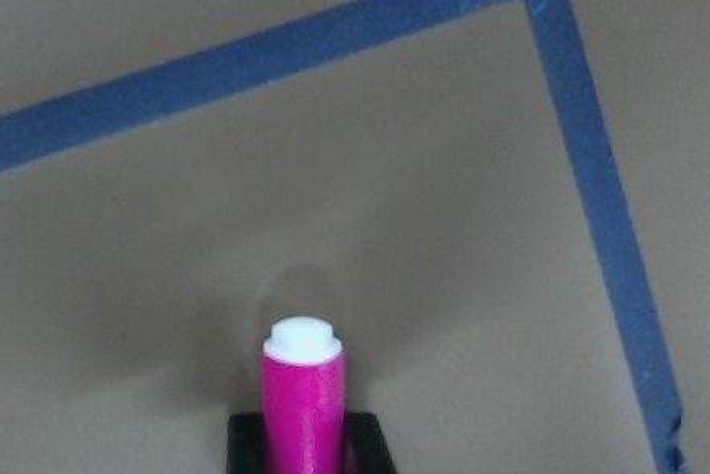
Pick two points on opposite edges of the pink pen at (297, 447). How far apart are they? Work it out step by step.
Physical size ≈ 1.5 cm
Edges: (265, 447), (342, 447)
Size in the image = 342 - 265 = 77 px
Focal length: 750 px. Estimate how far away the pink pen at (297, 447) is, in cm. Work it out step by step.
Depth = focal length * physical size / size in the image = 750 * 1.5 / 77 = 14.6 cm
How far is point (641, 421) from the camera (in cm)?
16.4
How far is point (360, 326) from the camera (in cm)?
15.5
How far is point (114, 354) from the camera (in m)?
0.149
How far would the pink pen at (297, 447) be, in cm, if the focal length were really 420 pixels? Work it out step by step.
Depth = focal length * physical size / size in the image = 420 * 1.5 / 77 = 8.2 cm
